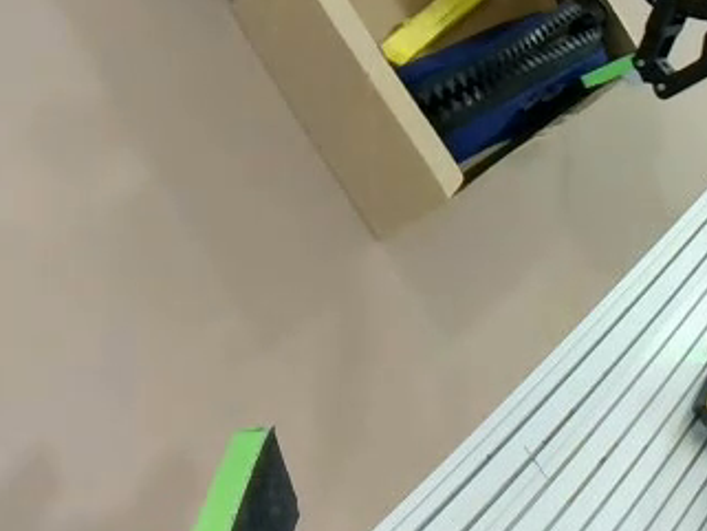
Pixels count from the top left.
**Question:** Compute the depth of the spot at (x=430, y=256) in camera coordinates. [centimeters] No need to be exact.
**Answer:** 53 centimeters

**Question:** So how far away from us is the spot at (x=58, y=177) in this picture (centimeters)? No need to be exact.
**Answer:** 43 centimeters

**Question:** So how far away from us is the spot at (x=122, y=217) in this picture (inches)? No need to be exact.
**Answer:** 17 inches

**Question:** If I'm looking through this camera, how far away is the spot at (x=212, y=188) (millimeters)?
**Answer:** 470 millimeters

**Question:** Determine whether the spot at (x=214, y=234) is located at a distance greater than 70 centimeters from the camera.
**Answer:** no

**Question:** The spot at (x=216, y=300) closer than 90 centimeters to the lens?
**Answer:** yes

